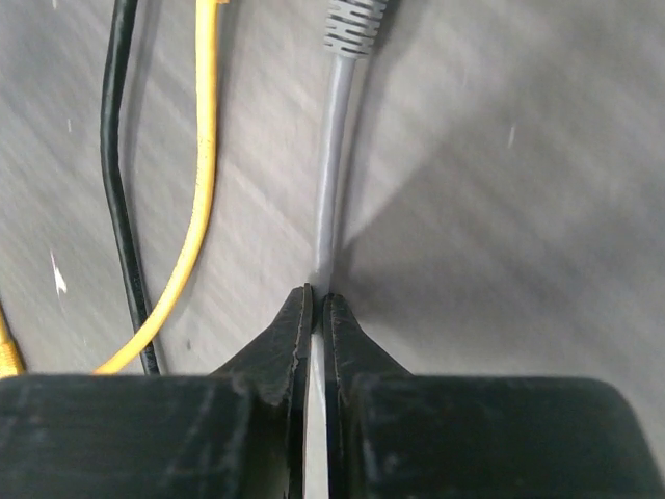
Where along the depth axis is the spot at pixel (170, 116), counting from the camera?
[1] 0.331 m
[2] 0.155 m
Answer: 2
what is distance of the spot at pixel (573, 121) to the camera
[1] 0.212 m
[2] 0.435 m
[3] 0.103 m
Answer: 3
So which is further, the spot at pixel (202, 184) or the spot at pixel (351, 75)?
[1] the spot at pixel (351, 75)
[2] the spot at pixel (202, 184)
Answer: 2
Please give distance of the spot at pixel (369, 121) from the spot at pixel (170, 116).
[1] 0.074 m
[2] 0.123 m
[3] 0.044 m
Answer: 1
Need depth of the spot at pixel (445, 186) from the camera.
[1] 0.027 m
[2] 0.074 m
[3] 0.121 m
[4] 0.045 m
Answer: 3
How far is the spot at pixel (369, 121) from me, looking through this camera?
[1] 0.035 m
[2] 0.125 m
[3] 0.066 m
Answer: 2
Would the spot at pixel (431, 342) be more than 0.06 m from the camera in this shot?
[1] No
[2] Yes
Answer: 2
